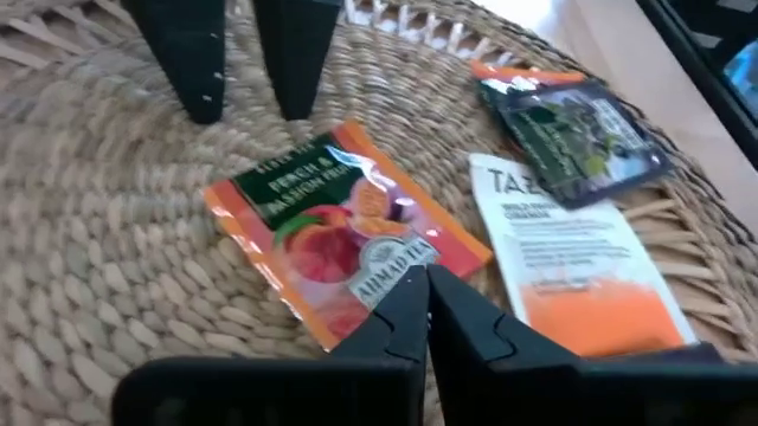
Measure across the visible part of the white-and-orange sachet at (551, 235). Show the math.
Physical size: about 8.3 cm
Opposite edges: (505, 160), (623, 351)
Size in the image = sqrt((623 - 505)^2 + (351 - 160)^2) = 225 px
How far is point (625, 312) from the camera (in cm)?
12.3
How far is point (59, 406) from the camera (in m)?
0.090
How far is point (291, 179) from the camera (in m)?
0.136
